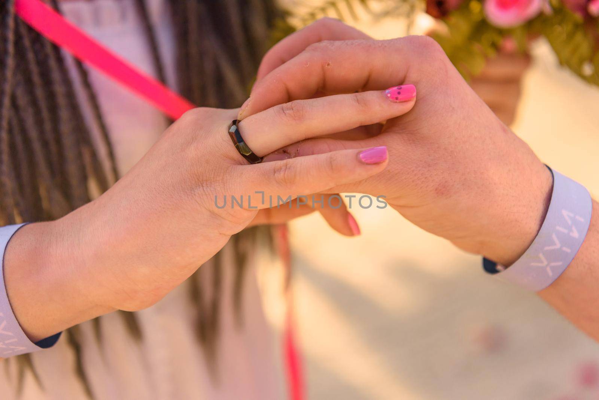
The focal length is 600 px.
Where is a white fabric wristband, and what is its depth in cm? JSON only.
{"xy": [551, 238], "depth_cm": 27.0}
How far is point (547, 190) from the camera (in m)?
0.274
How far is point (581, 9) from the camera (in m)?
0.341
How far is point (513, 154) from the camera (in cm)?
26.5
